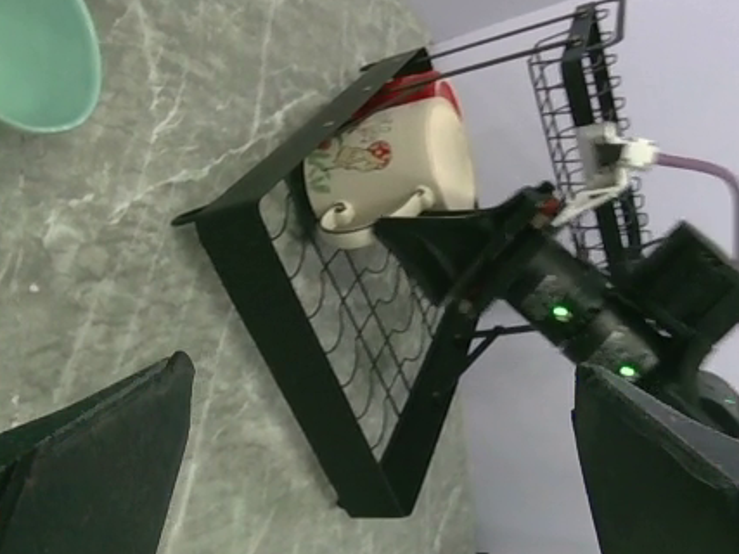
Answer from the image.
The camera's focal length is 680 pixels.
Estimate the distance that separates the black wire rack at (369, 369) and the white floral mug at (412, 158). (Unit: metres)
0.201
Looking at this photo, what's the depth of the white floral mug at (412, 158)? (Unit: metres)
0.509
